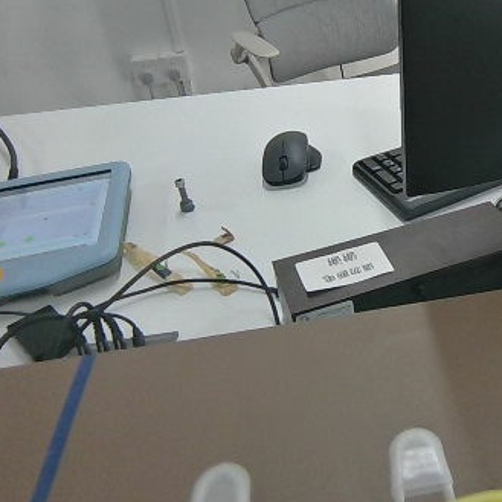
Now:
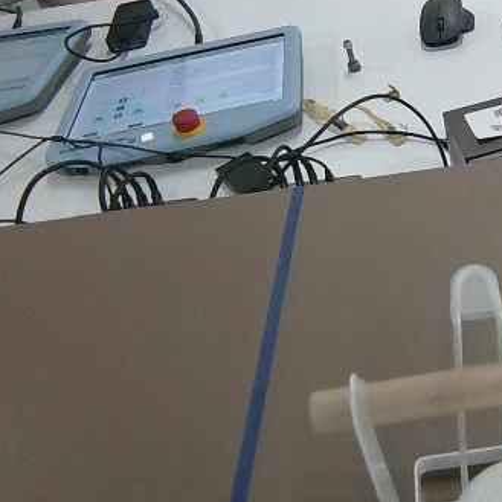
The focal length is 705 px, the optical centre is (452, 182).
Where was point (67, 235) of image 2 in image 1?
out of view
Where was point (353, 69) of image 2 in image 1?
[186, 209]
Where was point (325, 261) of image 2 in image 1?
[106, 449]
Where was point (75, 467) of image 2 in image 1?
out of view
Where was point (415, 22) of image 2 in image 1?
[258, 160]
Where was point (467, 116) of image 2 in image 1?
[298, 266]
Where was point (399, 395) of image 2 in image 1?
out of view
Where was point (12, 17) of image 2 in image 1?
out of view
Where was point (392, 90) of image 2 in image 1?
[225, 234]
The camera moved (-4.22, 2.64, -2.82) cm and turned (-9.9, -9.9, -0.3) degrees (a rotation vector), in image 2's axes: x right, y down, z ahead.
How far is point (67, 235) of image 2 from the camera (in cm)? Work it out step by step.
In image 1: out of view, so can't triangulate
Estimated depth ≈ 58.0 cm
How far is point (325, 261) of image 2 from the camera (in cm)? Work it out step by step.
In image 1: (106, 449)
Lens distortion: small
Corrected for the turn = (106, 449) rotated by (9.9, 9.9, 0.3) degrees = (258, 303)
Parallax in x = 258 − 325 = -67 px
Pixels from centre = 258 − 452 = -194 px
Depth = (focal length × move right − pixels from centre × move ahead) ÷ parallax = (705 × (-4.22) − (-194) × (-2.82)) ÷ (-67) = (-2975.1 − 547.08) ÷ (-67) = -3522.18 ÷ (-67) = 52.6 cm
